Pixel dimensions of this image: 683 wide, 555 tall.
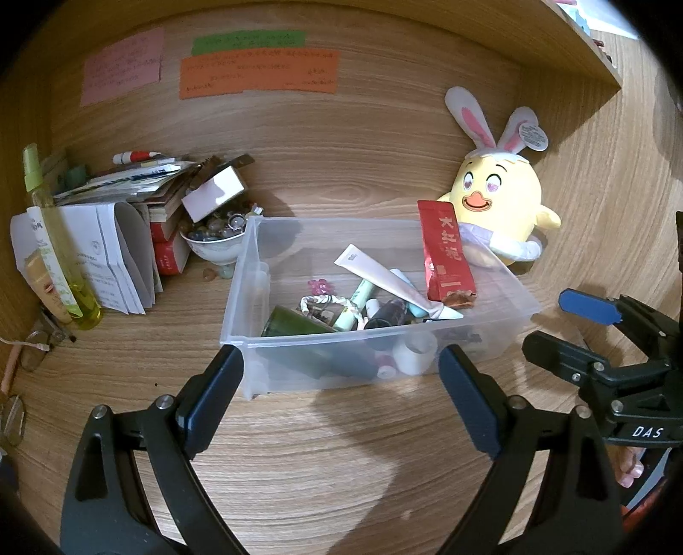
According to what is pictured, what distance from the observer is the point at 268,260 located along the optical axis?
0.291 m

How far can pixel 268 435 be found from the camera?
0.161m

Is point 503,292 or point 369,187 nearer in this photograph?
point 503,292

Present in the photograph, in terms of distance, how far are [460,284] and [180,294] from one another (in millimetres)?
320

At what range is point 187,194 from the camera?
10.25 inches

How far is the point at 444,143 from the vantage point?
0.358 m

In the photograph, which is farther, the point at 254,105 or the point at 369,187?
the point at 369,187

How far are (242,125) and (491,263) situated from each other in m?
0.348

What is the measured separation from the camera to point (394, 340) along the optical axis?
162 millimetres

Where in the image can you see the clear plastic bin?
[316, 342]

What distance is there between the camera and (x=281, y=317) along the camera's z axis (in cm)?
18.3

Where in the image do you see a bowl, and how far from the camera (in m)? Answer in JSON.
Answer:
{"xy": [216, 243], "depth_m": 0.264}

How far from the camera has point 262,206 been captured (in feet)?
1.178

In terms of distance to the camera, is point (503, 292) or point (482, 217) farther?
point (482, 217)

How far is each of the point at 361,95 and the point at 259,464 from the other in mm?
415

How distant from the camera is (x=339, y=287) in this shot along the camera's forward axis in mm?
302

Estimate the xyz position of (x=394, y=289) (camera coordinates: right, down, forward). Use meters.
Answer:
(0.053, 0.013, 0.257)

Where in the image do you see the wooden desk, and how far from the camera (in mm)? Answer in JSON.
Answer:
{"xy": [342, 461], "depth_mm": 150}

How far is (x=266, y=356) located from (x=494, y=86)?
498 mm

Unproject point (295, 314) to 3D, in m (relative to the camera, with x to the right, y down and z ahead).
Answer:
(-0.034, 0.028, 0.194)

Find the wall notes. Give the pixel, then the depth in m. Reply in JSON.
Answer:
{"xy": [256, 73], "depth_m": 0.244}
